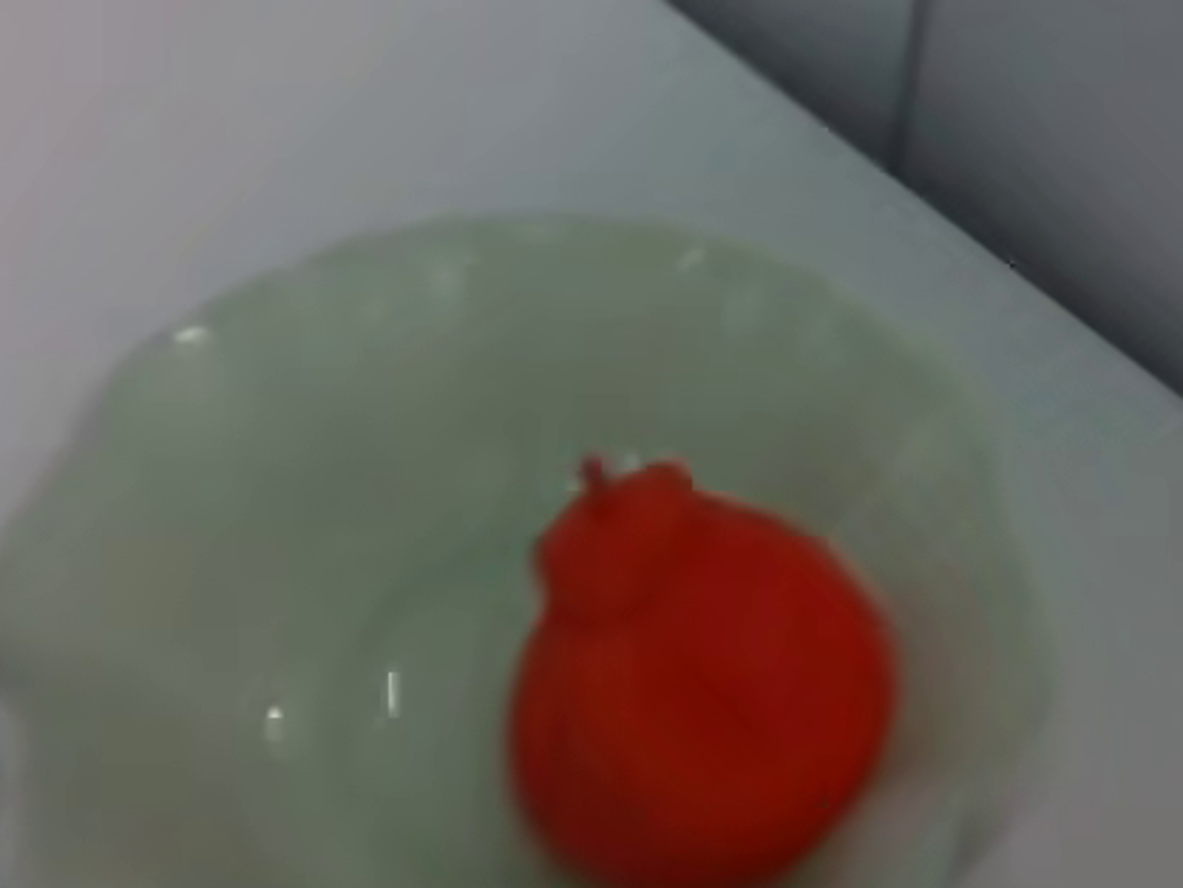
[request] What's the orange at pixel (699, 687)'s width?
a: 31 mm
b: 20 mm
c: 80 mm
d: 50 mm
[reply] c: 80 mm
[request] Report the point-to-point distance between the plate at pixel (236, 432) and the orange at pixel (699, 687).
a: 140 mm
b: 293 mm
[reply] a: 140 mm
